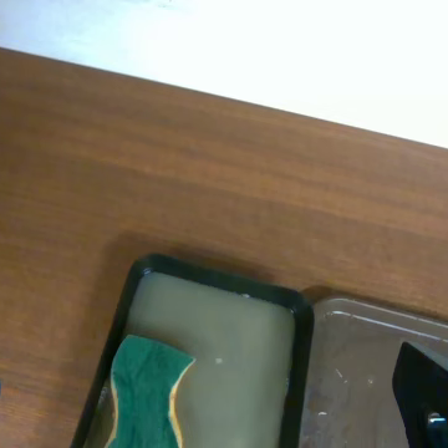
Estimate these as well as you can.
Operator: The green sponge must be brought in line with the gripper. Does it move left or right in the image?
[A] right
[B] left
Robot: A
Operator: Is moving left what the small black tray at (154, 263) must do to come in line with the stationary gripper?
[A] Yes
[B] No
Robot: B
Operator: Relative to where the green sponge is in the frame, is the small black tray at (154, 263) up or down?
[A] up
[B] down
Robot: A
